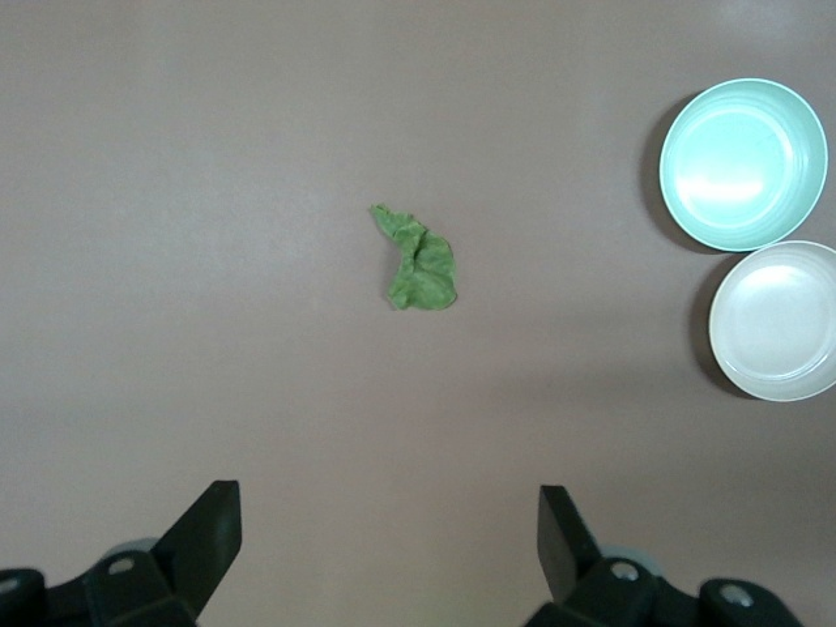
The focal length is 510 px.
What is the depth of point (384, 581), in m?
0.672
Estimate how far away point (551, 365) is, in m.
0.642
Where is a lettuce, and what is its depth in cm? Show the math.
Location: (421, 264)
Edges: (408, 214), (426, 309)
Size in pixels = √((426 − 408)² + (309 − 214)²) = 97 px
True size ≈ 11.7 cm
Distance = focal length × true size / size in pixels = 510 × 11.7 / 97 = 61.5 cm
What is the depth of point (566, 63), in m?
0.601
